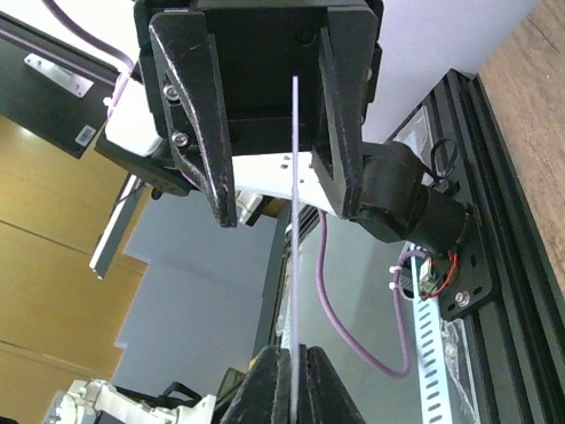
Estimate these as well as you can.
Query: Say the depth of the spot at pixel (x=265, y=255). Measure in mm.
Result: 4010mm.
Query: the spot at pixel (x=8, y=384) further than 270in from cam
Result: no
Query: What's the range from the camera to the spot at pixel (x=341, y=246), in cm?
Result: 78.5cm or so.
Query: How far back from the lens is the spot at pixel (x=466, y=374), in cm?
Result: Approximately 40.1cm.
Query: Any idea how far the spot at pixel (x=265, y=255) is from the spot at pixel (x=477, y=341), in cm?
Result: Roughly 362.9cm in a straight line.
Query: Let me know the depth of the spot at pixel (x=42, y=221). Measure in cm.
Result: Roughly 352.9cm.
